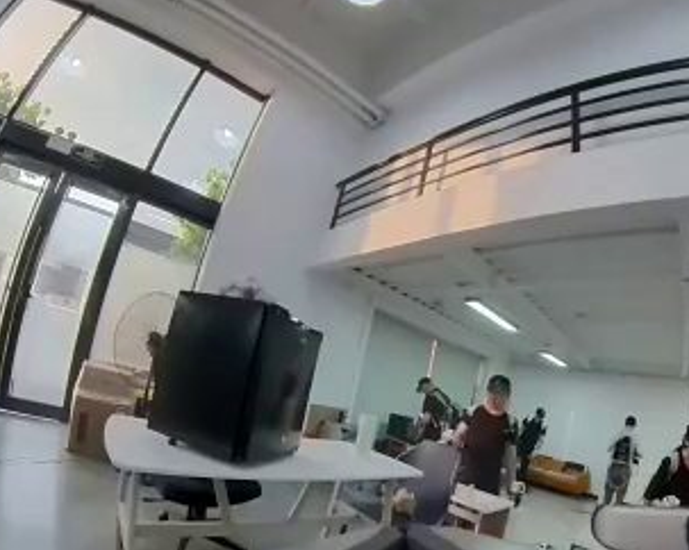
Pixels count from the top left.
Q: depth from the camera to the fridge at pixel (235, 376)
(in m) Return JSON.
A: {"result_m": 0.970}
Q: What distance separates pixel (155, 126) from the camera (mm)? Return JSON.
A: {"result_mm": 3936}
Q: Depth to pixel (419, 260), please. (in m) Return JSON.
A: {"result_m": 4.043}
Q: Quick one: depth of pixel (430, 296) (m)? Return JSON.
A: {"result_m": 5.115}
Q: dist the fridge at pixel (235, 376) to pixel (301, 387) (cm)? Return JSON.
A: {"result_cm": 31.2}
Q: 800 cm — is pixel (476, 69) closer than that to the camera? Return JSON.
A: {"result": true}
